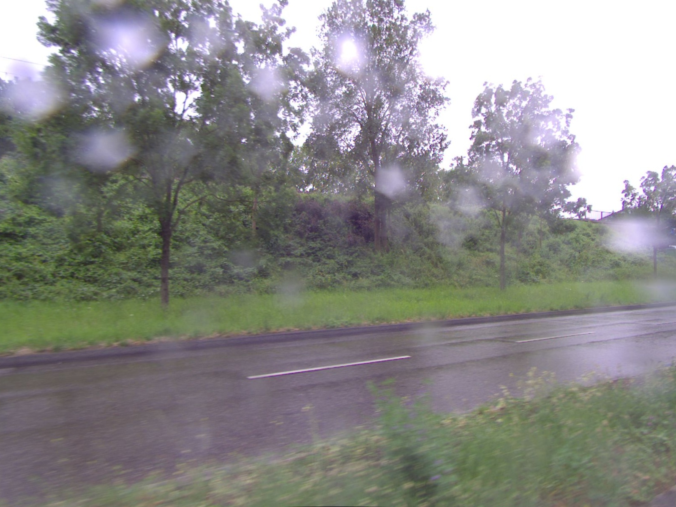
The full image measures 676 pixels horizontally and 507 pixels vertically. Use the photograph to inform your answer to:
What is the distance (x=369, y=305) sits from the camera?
12.7m

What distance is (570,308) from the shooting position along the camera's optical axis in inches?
598

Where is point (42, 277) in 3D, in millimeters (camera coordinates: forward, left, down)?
(14036, 9946, 790)

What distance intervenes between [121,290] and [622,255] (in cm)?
3806

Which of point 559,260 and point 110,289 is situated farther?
point 559,260

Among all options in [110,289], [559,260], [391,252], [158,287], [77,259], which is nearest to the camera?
[158,287]

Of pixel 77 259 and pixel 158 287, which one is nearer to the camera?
pixel 158 287

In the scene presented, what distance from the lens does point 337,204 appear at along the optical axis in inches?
1011

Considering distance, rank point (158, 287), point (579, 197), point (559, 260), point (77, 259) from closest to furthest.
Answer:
1. point (158, 287)
2. point (77, 259)
3. point (579, 197)
4. point (559, 260)

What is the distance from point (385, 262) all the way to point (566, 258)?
15799 millimetres

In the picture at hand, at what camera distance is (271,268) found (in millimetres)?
19025

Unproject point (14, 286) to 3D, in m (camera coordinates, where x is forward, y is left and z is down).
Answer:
(12.96, 10.08, 0.98)

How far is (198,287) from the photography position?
50.2 feet

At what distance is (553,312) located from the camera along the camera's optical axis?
14698mm

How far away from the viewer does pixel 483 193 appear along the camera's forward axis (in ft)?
53.3

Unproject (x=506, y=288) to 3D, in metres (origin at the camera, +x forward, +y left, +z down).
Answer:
(19.12, -7.76, 1.55)

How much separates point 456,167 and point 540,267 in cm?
1319

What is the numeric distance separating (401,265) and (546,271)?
34.3ft

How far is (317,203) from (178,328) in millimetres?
16697

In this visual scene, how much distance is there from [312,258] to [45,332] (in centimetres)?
1375

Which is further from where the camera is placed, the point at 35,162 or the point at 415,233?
the point at 415,233

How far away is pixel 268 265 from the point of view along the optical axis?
60.5 feet

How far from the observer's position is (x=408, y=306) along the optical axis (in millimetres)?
12799
